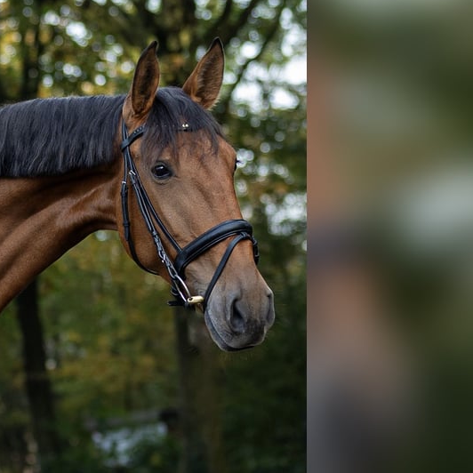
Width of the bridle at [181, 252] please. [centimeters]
27.7
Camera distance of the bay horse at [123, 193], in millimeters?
2576
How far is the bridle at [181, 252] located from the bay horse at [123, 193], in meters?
0.216
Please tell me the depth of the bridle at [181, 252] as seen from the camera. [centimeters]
249.6
